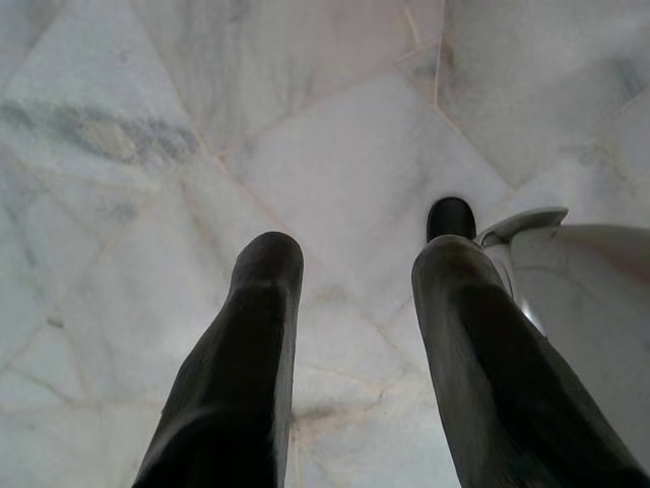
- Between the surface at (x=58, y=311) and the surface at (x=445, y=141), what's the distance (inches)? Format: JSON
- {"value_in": 28.8}
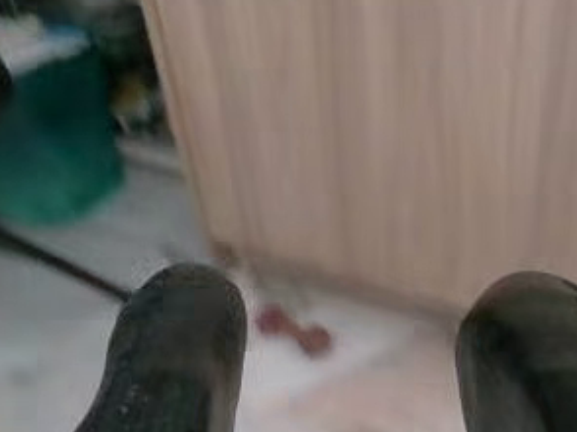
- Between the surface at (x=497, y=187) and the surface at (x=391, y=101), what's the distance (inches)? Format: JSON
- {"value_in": 5.6}
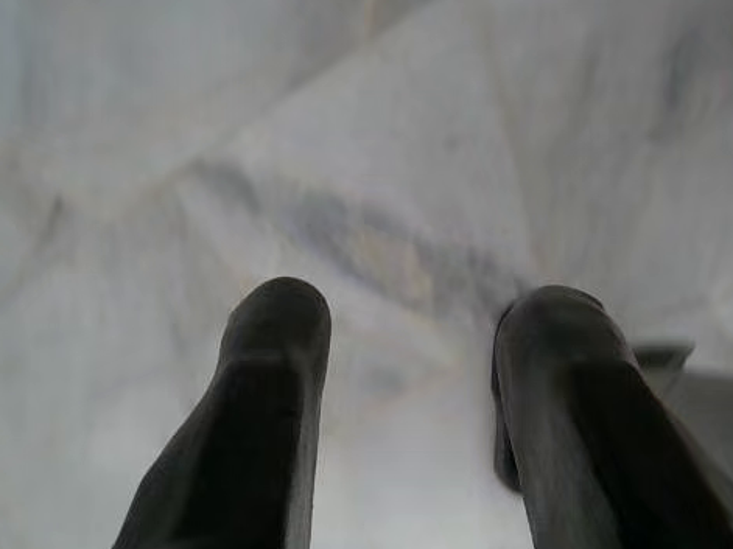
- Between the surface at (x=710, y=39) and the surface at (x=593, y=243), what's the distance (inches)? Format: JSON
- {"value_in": 8.7}
